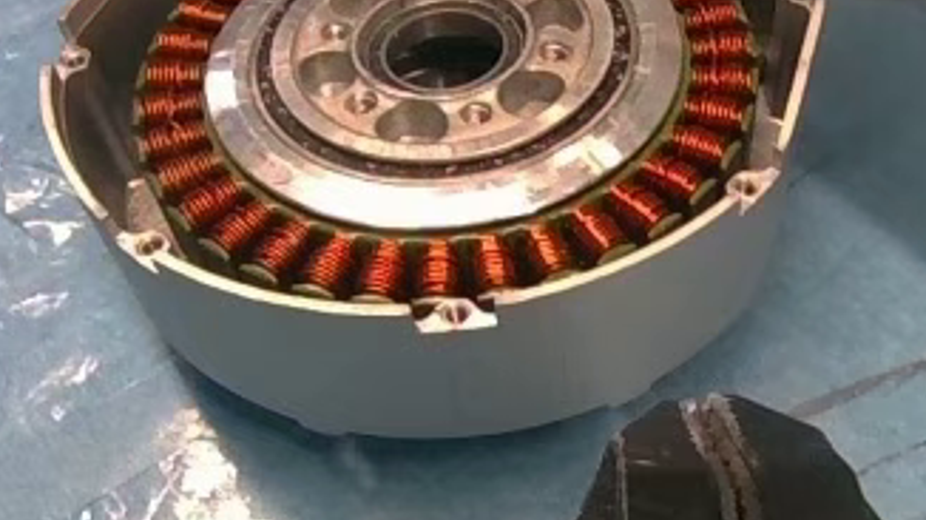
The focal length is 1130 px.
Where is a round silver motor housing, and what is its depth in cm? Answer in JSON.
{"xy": [529, 356], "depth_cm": 12.1}
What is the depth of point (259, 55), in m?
0.146
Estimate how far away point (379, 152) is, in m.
0.133
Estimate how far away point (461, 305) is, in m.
0.117
